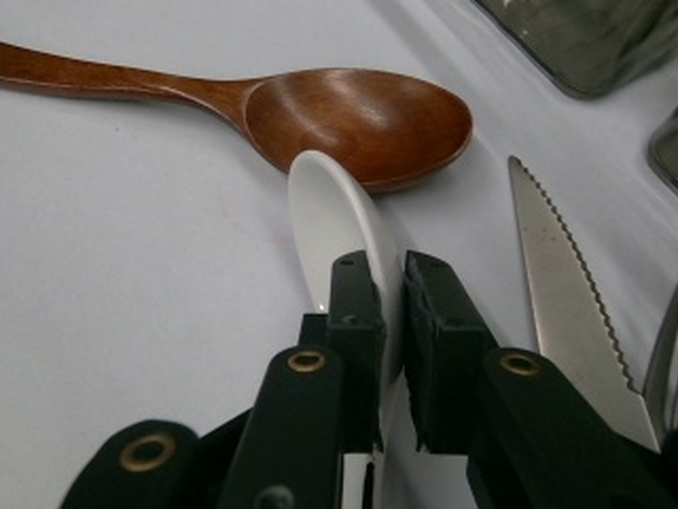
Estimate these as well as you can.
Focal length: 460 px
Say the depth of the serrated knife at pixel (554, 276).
about 11.9 centimeters
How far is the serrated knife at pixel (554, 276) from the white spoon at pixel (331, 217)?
about 6.2 centimeters
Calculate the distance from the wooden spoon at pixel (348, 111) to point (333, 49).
about 4.5 centimeters
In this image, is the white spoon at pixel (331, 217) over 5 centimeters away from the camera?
yes
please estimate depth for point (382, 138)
about 12.0 centimeters
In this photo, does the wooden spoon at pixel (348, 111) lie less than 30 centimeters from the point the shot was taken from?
yes
